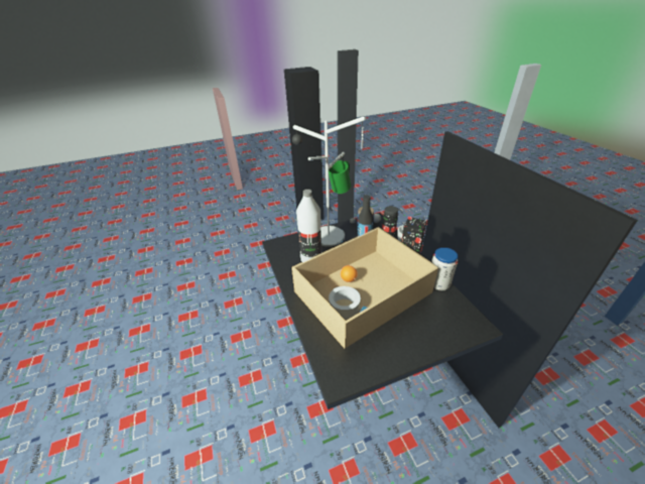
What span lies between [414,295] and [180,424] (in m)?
1.454

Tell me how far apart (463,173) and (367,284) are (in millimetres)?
697

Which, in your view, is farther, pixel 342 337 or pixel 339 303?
pixel 339 303

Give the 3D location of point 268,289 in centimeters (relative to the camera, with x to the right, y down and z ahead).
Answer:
(-41.1, 36.5, 249.7)

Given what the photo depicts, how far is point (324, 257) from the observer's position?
120.2 centimetres

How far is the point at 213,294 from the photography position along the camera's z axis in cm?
247.3

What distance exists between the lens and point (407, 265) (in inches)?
48.73

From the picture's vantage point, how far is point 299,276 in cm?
110.9

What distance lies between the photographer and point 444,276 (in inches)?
45.14

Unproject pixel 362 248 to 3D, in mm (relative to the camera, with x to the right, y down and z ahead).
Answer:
(159, 26, 1311)

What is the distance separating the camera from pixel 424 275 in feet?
3.556

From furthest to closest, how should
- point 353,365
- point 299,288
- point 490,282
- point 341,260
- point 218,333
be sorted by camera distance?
point 218,333
point 490,282
point 341,260
point 299,288
point 353,365

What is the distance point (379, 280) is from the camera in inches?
48.73

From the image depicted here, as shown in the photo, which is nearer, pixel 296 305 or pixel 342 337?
pixel 342 337

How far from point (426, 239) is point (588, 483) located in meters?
1.309

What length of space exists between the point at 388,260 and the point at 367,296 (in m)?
0.223

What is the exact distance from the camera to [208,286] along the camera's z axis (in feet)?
8.344

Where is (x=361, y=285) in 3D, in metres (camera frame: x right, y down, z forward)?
(0.144, 0.163, 1.220)

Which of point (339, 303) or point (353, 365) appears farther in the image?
point (339, 303)

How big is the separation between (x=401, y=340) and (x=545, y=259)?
0.627 metres

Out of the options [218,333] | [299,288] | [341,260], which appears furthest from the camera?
[218,333]

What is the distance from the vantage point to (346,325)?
0.947m

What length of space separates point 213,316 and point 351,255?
1427mm
